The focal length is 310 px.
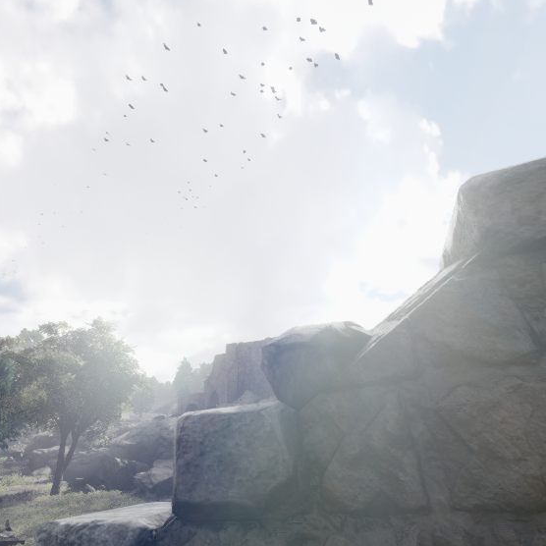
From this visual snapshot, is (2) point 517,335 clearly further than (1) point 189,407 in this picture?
No

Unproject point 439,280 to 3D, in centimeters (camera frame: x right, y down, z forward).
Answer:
(90, 5, 173)

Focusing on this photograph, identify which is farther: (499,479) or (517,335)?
(517,335)

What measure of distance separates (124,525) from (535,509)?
65.9 inches

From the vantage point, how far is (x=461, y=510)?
44.0 inches

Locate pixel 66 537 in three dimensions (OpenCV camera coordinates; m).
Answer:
(-1.00, 1.28, 1.42)

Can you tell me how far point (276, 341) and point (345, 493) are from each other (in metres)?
0.76

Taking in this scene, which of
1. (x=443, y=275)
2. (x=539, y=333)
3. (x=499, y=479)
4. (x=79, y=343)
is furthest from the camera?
(x=79, y=343)

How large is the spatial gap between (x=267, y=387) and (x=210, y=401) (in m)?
21.4

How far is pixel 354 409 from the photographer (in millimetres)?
1362

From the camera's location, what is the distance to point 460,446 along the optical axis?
47.3 inches

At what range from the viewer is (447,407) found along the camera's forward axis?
1.27 meters

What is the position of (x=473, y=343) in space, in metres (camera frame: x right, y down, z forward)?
(0.85, 0.31, 1.35)

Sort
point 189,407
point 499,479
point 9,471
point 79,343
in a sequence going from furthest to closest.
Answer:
1. point 189,407
2. point 9,471
3. point 79,343
4. point 499,479

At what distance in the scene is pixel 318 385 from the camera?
1509 millimetres

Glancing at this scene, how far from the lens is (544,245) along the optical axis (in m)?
1.43

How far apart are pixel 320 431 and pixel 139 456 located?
36239mm

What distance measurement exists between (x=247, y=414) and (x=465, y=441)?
893 mm

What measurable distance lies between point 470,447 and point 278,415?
0.76 meters

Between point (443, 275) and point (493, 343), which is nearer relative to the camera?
point (493, 343)

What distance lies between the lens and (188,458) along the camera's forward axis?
4.71 feet

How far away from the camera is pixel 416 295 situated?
196cm

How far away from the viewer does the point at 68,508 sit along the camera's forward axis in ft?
58.4
